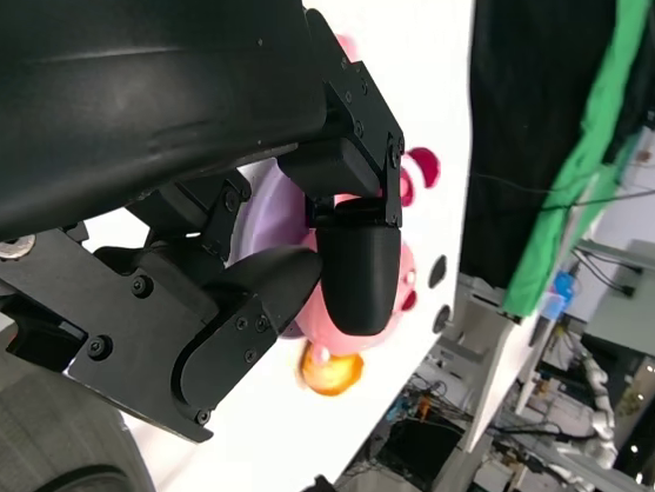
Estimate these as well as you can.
Question: farther from camera: pixel column 204, row 84 or pixel column 329, row 18?
Answer: pixel column 329, row 18

Question: How far does the camera sit from pixel column 338, row 379? No need to be exact. Spell it out.
Answer: four hundred ninety-six millimetres

Question: Depth comparison between pixel column 152, row 47 and pixel column 428, row 120: which is farther?
Answer: pixel column 428, row 120

Question: If you stretched a string from pixel column 428, row 120 straight to pixel column 196, row 461, how long would it be? No need to be exact. Spell it out.
Answer: four hundred thirty-five millimetres

Question: How far is pixel column 369, row 28 from me, looking through this camera? No need to be exact. Spell it out.
Answer: three hundred ninety-seven millimetres

